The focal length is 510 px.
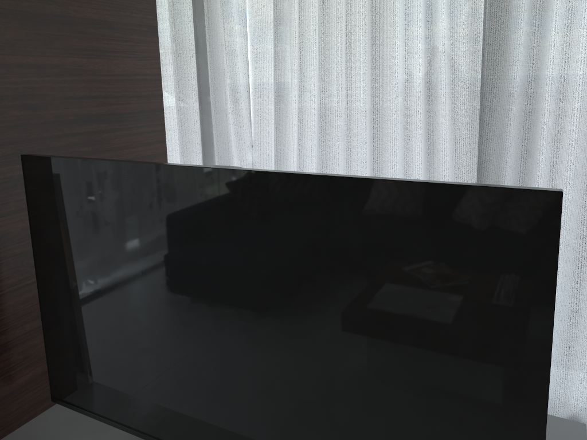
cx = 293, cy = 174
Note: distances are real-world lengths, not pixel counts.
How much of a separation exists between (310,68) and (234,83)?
421mm

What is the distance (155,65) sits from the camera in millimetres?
1834

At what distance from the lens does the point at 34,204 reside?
1310 millimetres

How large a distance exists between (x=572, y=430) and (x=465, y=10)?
4.92 ft

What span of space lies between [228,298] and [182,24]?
197 cm

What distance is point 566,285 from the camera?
197cm

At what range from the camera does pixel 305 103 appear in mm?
2408

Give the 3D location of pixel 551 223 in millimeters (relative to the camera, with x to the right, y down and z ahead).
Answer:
(376, 71, 740)

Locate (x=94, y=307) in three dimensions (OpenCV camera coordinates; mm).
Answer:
(-498, 332, 1267)

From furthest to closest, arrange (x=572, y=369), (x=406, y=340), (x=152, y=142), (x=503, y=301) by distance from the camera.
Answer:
(x=572, y=369) → (x=152, y=142) → (x=406, y=340) → (x=503, y=301)

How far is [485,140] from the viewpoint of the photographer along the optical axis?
2.01m

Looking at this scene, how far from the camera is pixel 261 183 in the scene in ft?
3.17

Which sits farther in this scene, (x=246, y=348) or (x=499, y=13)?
(x=499, y=13)

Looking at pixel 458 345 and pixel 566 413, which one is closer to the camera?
pixel 458 345

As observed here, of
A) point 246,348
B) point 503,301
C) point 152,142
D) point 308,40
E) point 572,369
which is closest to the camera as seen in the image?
point 503,301

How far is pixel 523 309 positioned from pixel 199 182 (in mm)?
636

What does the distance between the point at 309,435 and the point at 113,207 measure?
0.65 meters

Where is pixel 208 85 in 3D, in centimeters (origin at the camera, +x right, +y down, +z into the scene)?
(-45, -47, 267)

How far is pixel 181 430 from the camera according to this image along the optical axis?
3.92 ft

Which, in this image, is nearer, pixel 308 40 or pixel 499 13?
pixel 499 13

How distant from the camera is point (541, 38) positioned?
183 centimetres

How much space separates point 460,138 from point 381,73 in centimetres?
43

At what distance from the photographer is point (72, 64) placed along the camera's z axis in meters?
1.53
